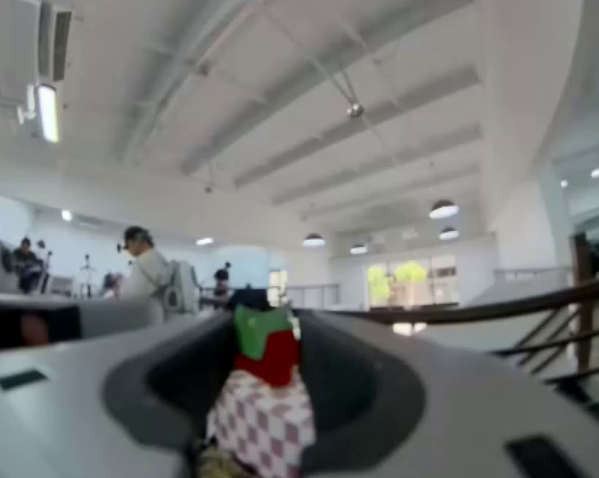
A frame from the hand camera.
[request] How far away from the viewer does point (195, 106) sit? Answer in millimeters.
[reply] The camera is 2624 millimeters from point (195, 106).
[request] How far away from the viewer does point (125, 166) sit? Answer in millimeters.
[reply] The camera is 3594 millimeters from point (125, 166).
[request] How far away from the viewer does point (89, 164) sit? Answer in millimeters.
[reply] The camera is 3054 millimeters from point (89, 164).
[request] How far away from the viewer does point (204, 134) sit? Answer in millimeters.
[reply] The camera is 3311 millimeters from point (204, 134).
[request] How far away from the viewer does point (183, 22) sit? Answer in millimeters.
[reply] The camera is 1351 millimeters from point (183, 22).
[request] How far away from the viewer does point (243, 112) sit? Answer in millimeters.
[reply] The camera is 2964 millimeters from point (243, 112).
